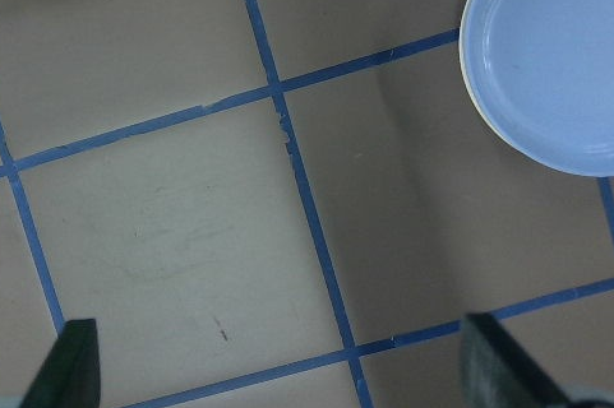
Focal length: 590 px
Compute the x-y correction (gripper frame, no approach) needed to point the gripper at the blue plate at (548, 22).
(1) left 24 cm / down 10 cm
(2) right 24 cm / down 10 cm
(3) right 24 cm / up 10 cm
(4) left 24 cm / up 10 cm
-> (3) right 24 cm / up 10 cm
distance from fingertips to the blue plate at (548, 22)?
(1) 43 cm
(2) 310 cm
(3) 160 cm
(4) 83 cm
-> (1) 43 cm
